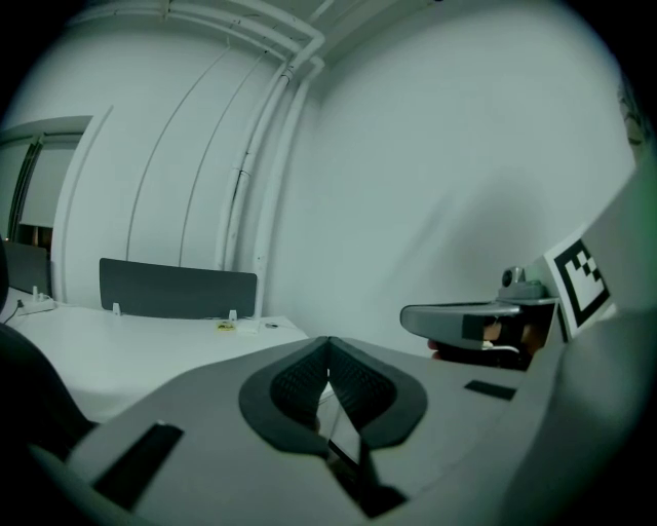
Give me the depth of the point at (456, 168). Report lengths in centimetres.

The depth is 37.9 centimetres.

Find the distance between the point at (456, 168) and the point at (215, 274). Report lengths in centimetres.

Looks like 105.3 centimetres.

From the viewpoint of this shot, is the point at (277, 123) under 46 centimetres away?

No.

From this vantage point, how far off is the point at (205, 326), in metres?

I'd say 0.565 metres.

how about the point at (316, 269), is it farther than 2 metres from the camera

No.

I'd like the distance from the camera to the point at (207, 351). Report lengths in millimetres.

That's 410 millimetres.

